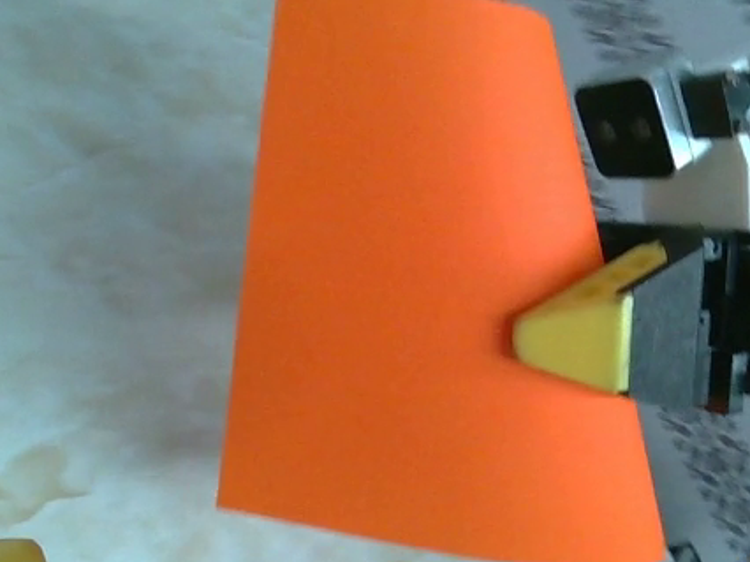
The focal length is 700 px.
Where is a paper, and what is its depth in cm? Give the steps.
Location: (411, 268)
Edge pixels: (437, 551), (502, 1)
Size in the image = √((502 - 437)² + (551 - 1)²) = 554 px
Physical size ≈ 17.5 cm
Distance from the camera = focal length · physical size / size in the image = 700 · 17.5 / 554 = 22.1 cm
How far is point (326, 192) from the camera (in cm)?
21.0
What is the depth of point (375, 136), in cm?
21.0
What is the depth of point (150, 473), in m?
0.319
